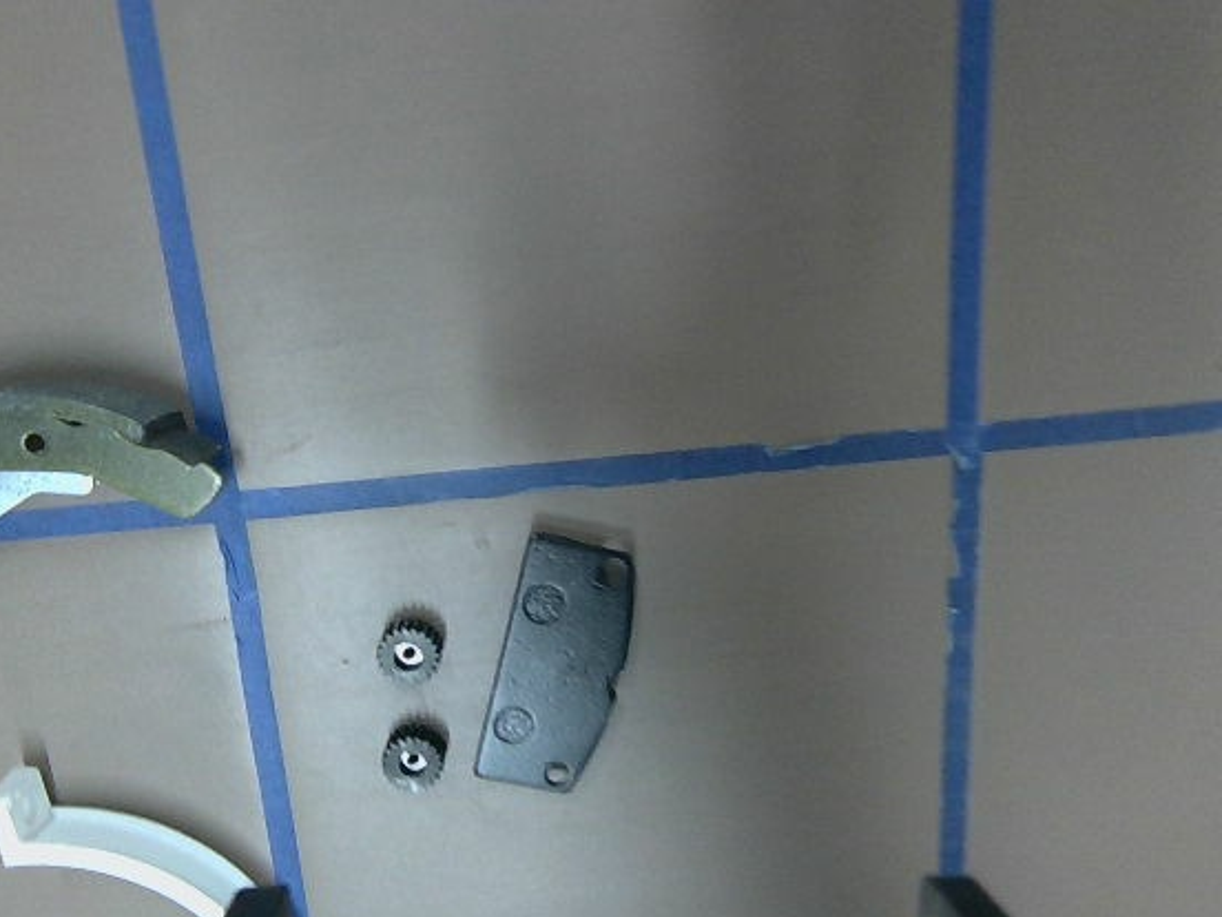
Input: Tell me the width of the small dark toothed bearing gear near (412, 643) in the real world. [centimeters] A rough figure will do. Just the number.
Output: 2
